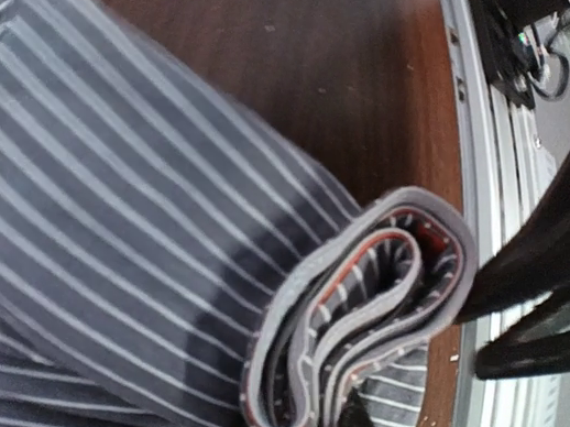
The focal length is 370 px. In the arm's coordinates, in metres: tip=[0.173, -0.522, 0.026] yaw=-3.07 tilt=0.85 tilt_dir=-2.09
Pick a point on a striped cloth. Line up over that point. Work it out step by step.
Striped cloth: at (125, 218)
Going straight down, the gripper lands at: (276, 390)
Gap right in the image ≈ -0.049 m
Gap up in the image ≈ 0.045 m
Image right, in the arm's axes = (cos(yaw), sin(yaw)) = (cos(-3.07), sin(-3.07)) = (-0.997, -0.072)
Image up, in the arm's axes = (-sin(yaw), cos(yaw)) = (0.072, -0.997)
Move = gap right · image right + gap up · image up = -0.049 · (-0.997, -0.072) + 0.045 · (0.072, -0.997) = (0.052, -0.041) m
Target = tip + move = (0.173, -0.522) + (0.052, -0.041) = (0.225, -0.563) m
Distance to move = √(0.052² + (-0.041)²) = 0.066 m
Lined up to begin with (within 0.02 m)? 0.066 ≥ 0.02, so no
